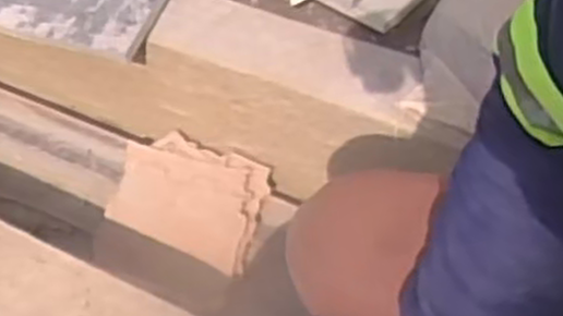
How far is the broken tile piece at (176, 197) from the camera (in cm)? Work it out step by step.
Edges: (122, 175), (259, 225)
Physical span ≈ 20.1 cm
Apparent span = √((259 - 122)² + (225 - 175)²) = 146 px
Focal length ≈ 850 px
Depth = focal length × physical span / apparent span = 850 × 20.1 / 146 = 117.0 cm
